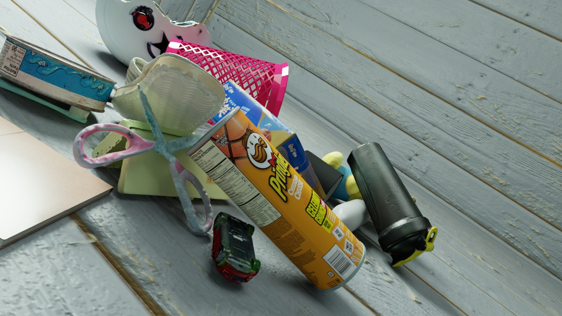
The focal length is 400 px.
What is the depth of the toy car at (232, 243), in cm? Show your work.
Edges: (227, 213), (239, 283)
True size across the line of sight ≈ 7.0 cm
Size in the image = √((239 − 227)² + (283 − 213)²) = 71 px
Distance = focal length × true size ÷ size in the image = 400 × 7.0 ÷ 71 = 39.4 cm
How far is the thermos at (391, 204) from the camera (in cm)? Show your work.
Edges: (354, 148), (420, 254)
True size across the line of sight ≈ 23.0 cm
Size in the image = √((420 − 354)² + (254 − 148)²) = 125 px
Distance = focal length × true size ÷ size in the image = 400 × 23.0 ÷ 125 = 73.6 cm
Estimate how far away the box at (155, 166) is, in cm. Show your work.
Edges: (92, 152), (229, 199)
True size across the line of sight ≈ 17.5 cm
Size in the image = √((229 − 92)² + (199 − 152)²) = 145 px
Distance = focal length × true size ÷ size in the image = 400 × 17.5 ÷ 145 = 48.3 cm
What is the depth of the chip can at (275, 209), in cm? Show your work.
Edges: (210, 129), (353, 276)
True size across the line of sight ≈ 22.7 cm
Size in the image = √((353 − 210)² + (276 − 129)²) = 205 px
Distance = focal length × true size ÷ size in the image = 400 × 22.7 ÷ 205 = 44.3 cm
